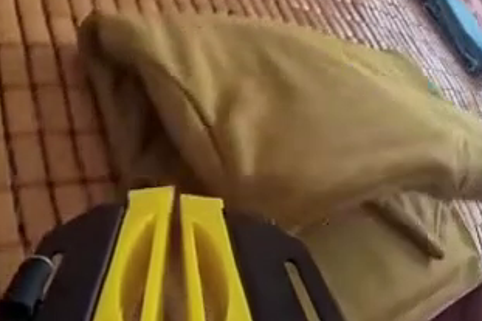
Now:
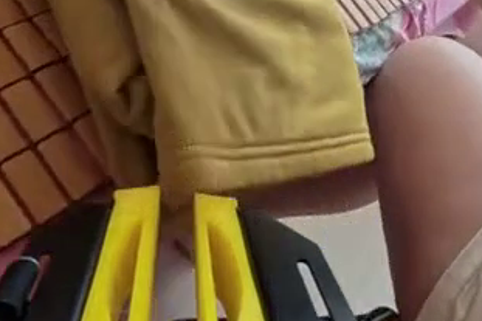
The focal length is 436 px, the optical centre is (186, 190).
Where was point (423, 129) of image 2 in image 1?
out of view
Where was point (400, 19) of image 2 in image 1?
out of view
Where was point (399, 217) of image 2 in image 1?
out of view
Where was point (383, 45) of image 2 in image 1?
out of view
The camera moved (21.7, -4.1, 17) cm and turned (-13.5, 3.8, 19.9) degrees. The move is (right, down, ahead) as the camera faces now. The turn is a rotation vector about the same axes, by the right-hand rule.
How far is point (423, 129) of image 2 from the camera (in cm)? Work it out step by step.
Same point in image 1: out of view, so can't triangulate
Depth by eye ≈ 34.7 cm
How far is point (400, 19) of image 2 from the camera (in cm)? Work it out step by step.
Same point in image 1: out of view, so can't triangulate
Depth by eye ≈ 44.5 cm
